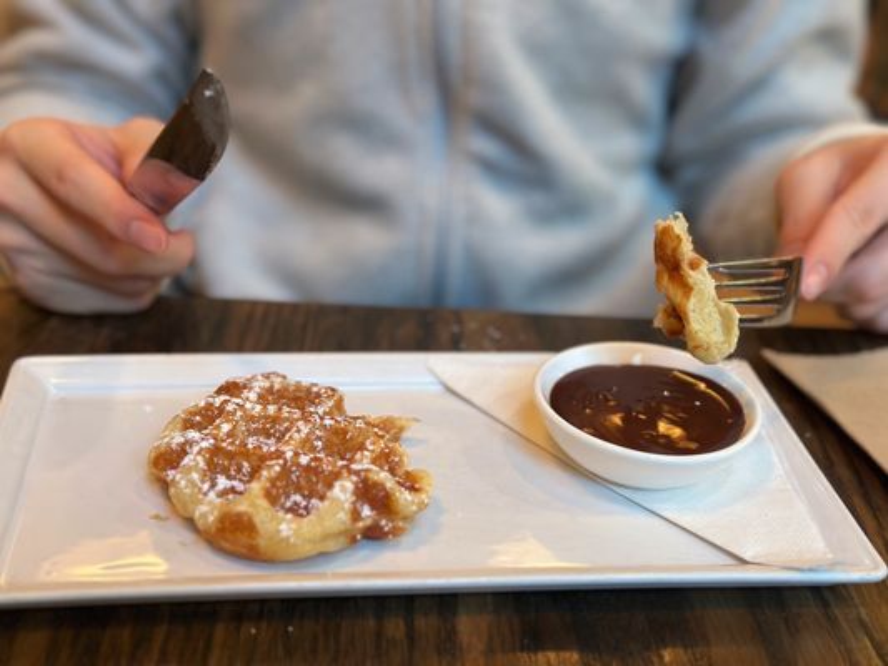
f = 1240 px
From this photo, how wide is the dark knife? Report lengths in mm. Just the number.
24

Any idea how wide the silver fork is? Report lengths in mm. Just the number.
29

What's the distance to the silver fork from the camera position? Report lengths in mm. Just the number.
512

